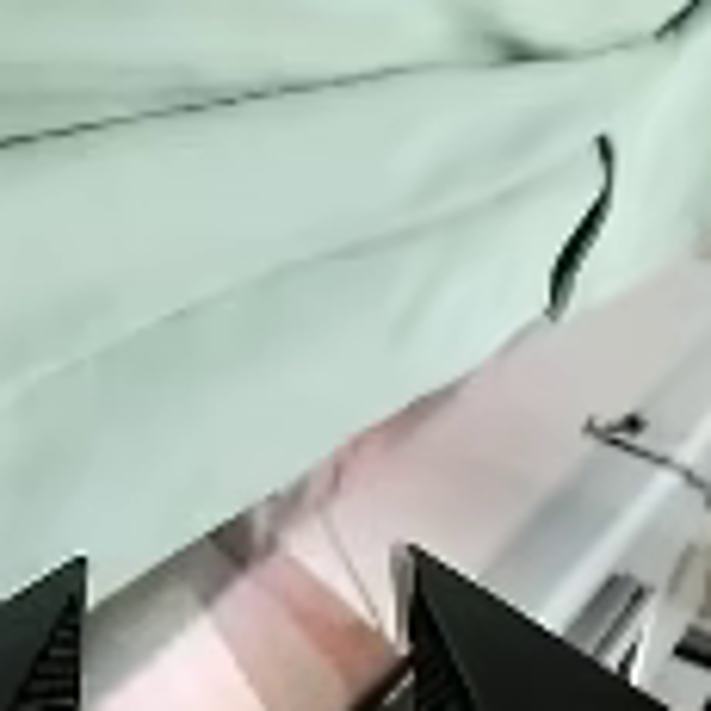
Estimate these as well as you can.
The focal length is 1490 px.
How much extra distance from the camera does pixel (608, 652) have compared with pixel (565, 676) (cm)? Just the number.
80.4

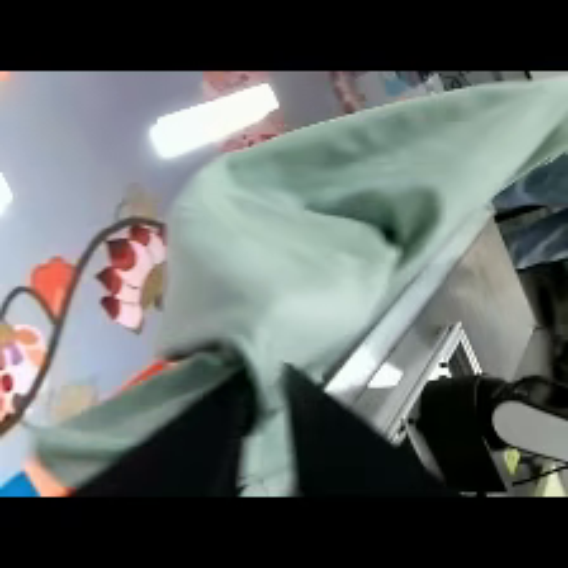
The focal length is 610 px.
How much extra distance from the camera does pixel (122, 97) have compared with pixel (26, 270) (cm)? Just the number.
10.4

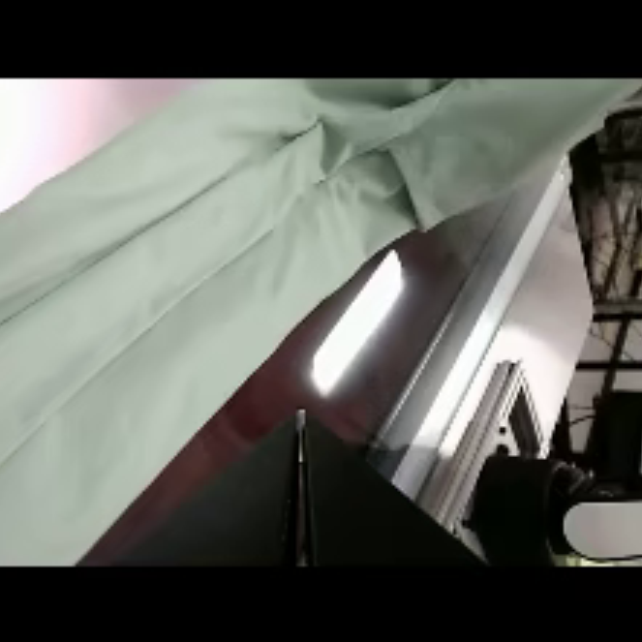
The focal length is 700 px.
How much extra distance from the camera does pixel (387, 248) have compared with pixel (216, 376) (cm)? Just the number.
20.8

